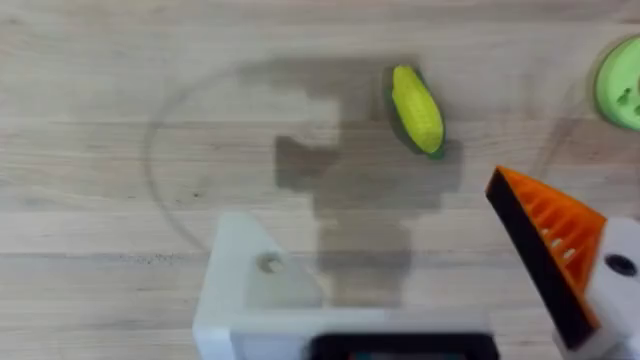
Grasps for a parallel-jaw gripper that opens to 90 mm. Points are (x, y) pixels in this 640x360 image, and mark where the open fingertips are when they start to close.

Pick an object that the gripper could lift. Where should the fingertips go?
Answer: [[391, 129], [439, 98]]

